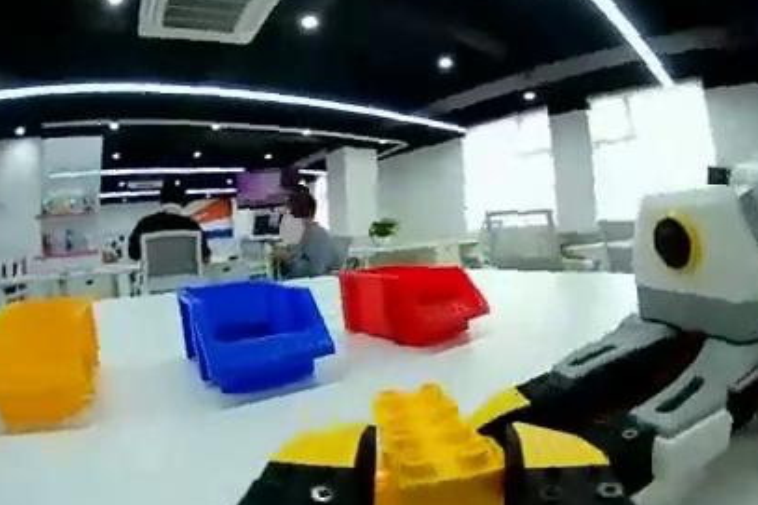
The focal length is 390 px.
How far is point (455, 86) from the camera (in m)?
4.746
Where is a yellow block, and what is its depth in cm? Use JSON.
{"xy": [446, 470], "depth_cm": 9.4}
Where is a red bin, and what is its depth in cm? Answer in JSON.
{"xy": [405, 302], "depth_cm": 41.3}
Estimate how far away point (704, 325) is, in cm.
14.0
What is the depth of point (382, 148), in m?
6.362
